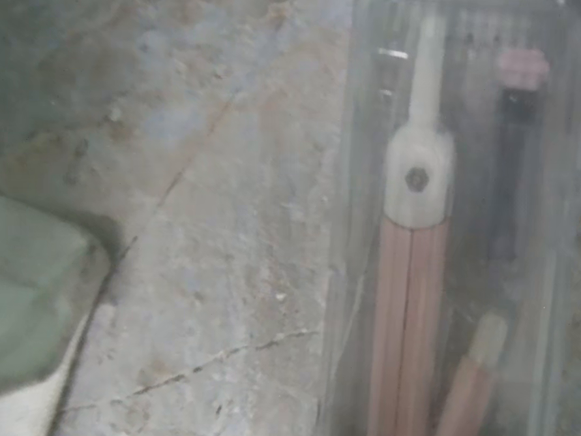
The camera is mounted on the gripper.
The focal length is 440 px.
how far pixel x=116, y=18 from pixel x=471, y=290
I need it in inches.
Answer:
Estimated: 4 in.
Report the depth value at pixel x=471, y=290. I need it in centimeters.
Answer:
Maybe 8 cm.
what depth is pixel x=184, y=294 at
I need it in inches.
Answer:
It's roughly 4 in from the lens.
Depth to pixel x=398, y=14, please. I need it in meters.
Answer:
Roughly 0.10 m.
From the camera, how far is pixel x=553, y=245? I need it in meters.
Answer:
The camera is 0.08 m from pixel x=553, y=245.
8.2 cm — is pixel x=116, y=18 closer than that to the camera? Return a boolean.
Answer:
false
